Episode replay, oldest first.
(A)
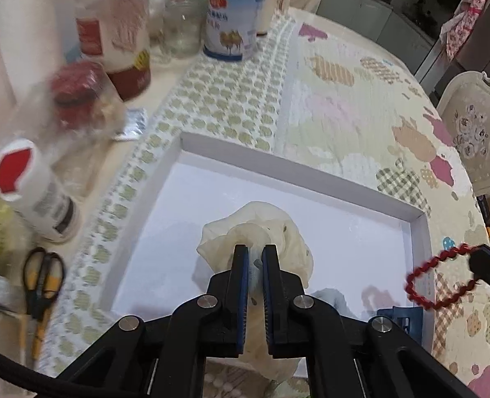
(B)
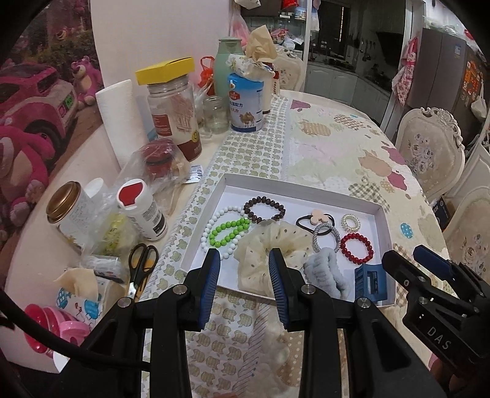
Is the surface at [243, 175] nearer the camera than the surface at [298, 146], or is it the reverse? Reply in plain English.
Closer: the surface at [243, 175]

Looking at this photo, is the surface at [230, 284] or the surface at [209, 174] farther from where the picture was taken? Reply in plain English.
The surface at [209, 174] is further.

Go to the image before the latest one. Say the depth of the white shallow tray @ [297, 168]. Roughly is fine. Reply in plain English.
28cm.

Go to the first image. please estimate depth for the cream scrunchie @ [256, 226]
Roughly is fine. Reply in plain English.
It's 14cm away.

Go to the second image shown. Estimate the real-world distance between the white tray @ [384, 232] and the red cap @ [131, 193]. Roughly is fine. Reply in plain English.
The distance is about 45cm.

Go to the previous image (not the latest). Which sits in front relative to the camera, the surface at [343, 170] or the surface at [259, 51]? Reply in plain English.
I'd say the surface at [343, 170].

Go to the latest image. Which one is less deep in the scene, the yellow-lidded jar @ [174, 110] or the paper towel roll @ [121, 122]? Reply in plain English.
The paper towel roll is the nearer one.

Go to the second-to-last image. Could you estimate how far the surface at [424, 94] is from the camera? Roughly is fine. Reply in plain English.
Around 57cm.

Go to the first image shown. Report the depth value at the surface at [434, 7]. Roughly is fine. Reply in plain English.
I'd say 167cm.

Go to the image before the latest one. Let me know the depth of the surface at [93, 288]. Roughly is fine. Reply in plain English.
The surface at [93, 288] sits about 20cm away.

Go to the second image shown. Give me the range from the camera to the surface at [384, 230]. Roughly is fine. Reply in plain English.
It's about 29cm away.

